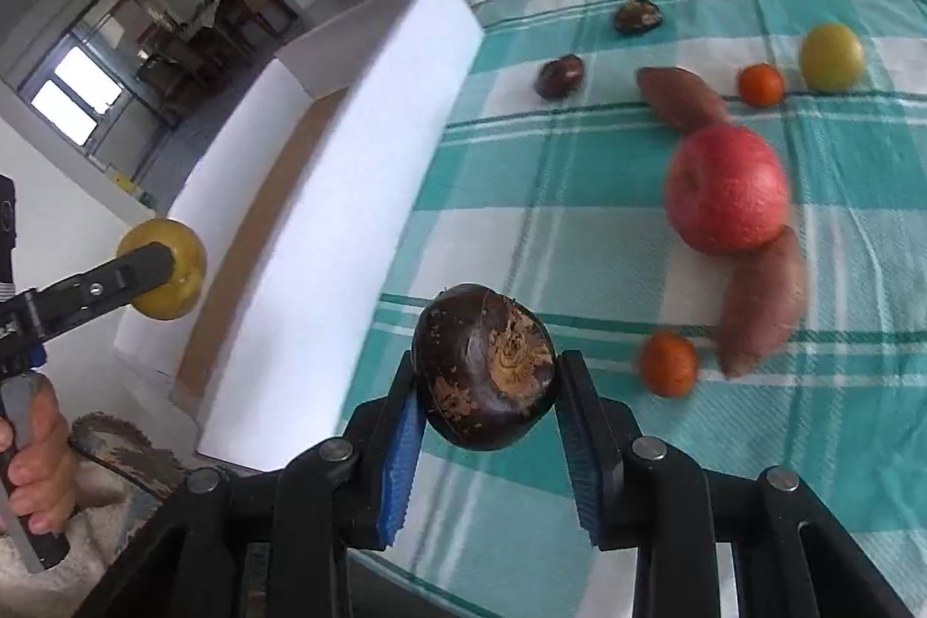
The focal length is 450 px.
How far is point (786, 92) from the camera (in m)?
0.256
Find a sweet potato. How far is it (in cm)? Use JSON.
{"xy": [766, 291], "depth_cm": 17.5}
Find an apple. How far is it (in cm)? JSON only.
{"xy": [725, 195], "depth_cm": 18.9}
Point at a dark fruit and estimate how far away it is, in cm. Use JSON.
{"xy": [484, 367], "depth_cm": 9.6}
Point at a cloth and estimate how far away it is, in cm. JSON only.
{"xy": [868, 387], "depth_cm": 15.1}
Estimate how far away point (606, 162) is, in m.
0.303
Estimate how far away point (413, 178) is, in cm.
37.8
